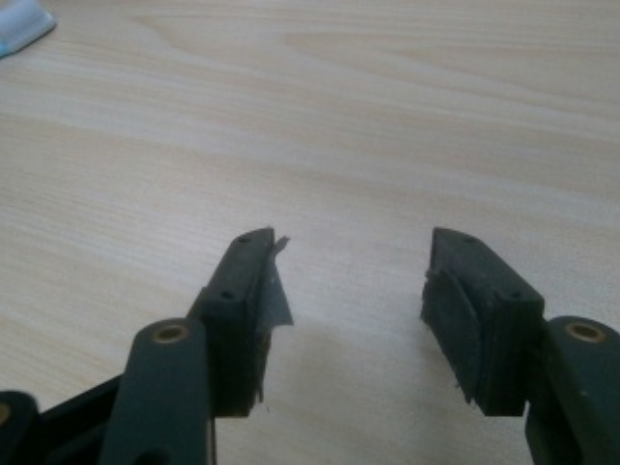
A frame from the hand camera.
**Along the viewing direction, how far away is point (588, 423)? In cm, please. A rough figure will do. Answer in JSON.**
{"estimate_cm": 5}

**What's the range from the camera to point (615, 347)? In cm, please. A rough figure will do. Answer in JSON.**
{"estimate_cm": 6}

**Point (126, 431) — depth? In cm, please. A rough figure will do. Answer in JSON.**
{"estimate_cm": 5}

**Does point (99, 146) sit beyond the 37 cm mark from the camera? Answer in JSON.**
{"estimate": false}

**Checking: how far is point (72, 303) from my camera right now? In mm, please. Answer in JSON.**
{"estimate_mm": 147}

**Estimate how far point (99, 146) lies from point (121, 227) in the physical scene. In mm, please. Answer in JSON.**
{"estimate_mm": 45}

